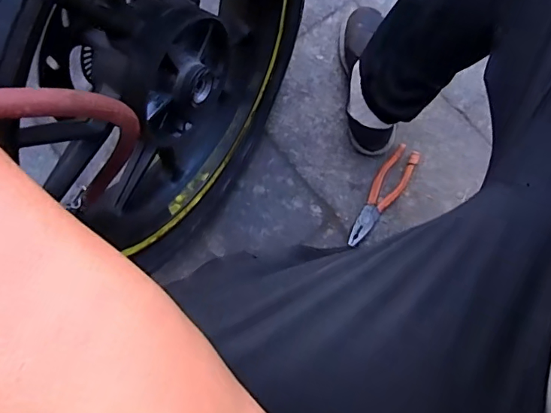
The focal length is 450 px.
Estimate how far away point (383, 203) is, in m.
0.750
